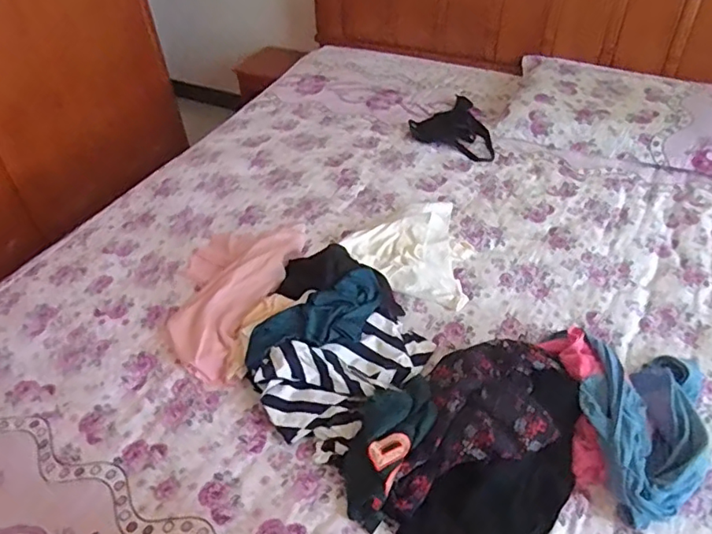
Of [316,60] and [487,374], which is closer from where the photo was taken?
[487,374]

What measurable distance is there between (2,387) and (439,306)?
92.2 centimetres

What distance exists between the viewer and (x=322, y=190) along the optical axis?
1.597m

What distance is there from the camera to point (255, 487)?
37.18 inches

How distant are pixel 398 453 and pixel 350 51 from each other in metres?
1.941

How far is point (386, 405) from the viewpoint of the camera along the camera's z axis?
97.7 centimetres

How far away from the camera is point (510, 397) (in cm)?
95.6

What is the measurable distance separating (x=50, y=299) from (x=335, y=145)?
940 millimetres

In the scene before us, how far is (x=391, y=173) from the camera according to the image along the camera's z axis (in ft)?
5.417

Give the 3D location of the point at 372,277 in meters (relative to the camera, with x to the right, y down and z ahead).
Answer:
(0.034, 0.022, 1.176)

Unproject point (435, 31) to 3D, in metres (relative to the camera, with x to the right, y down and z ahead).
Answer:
(0.325, -0.954, 2.263)

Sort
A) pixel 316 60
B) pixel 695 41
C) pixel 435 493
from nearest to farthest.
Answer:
pixel 435 493
pixel 695 41
pixel 316 60

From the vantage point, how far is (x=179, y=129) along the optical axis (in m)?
2.780

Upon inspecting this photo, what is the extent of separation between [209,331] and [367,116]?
1.064m

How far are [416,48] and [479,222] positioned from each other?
3.861 feet

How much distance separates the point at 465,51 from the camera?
2.189m

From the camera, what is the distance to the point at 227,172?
1.720m

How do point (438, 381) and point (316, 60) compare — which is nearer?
point (438, 381)

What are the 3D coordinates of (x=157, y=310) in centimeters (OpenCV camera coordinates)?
(-44.7, 9.9, 125.9)

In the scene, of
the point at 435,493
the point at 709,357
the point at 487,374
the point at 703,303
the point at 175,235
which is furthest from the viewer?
the point at 175,235

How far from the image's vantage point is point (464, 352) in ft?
3.503

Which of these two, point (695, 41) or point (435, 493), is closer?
point (435, 493)

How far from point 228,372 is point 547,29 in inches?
67.47
